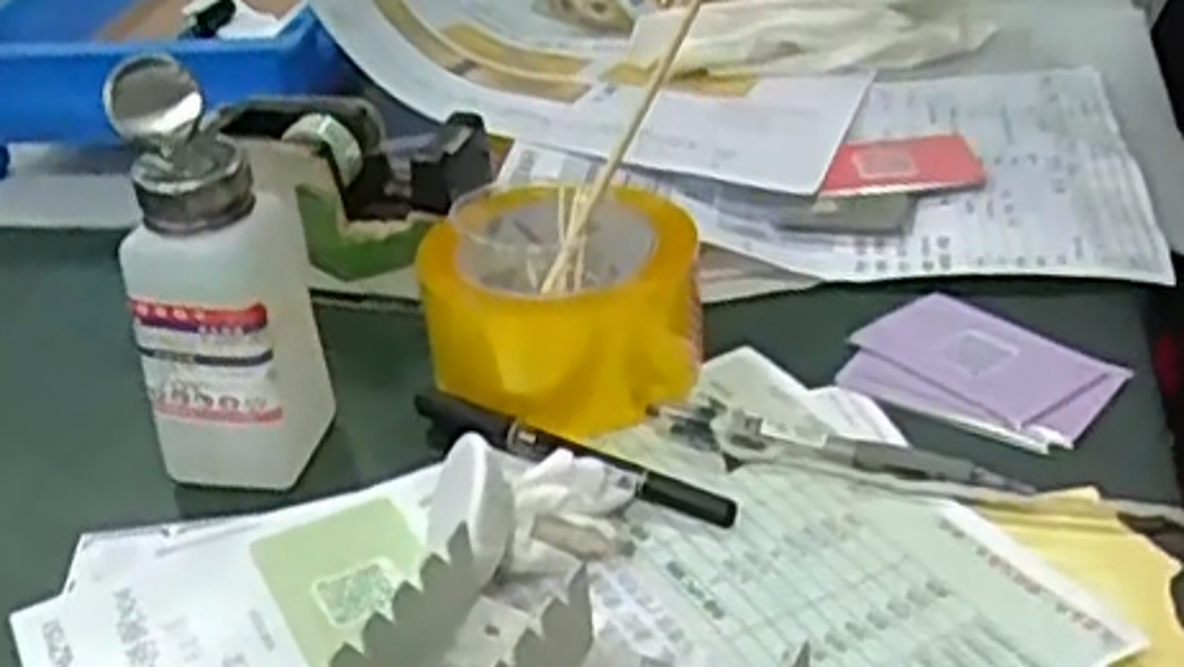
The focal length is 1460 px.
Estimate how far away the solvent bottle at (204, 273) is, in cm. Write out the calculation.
Edge pixels: (174, 58), (256, 489)
Real span ~ 15.9 cm
Apparent span = sqrt((256 - 174)**2 + (489 - 58)**2) = 439 px
Depth = focal length * real span / apparent span = 1460 * 15.9 / 439 = 52.9 cm
